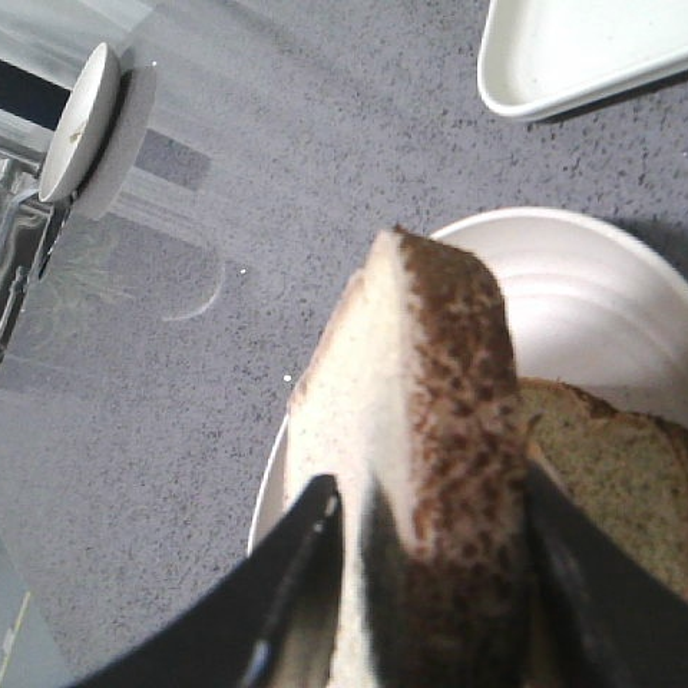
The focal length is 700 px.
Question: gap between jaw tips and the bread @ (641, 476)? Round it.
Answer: 2 in

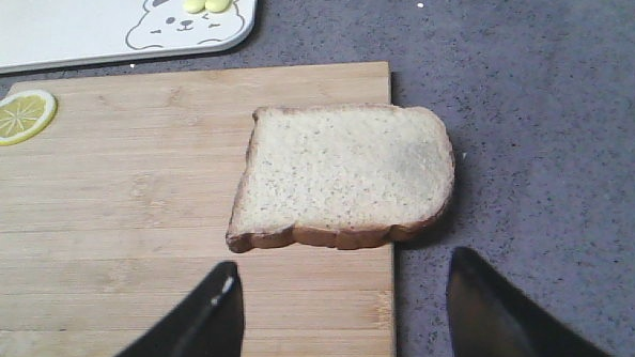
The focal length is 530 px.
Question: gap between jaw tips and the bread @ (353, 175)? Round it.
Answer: 9 in

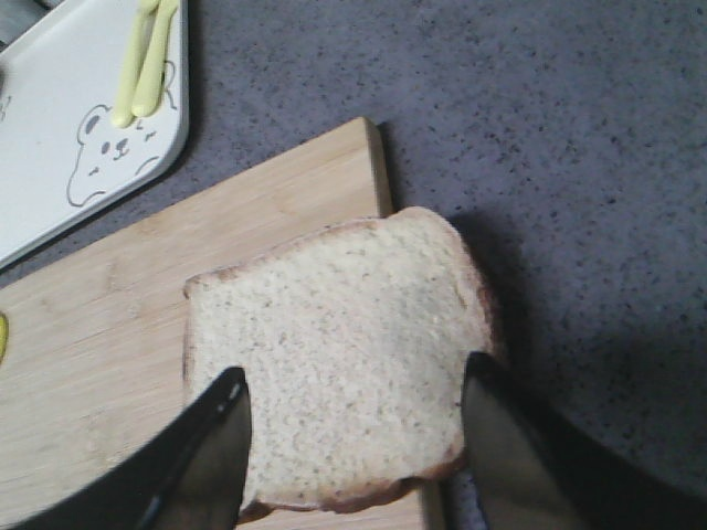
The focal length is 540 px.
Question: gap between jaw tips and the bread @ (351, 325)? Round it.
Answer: 4 in

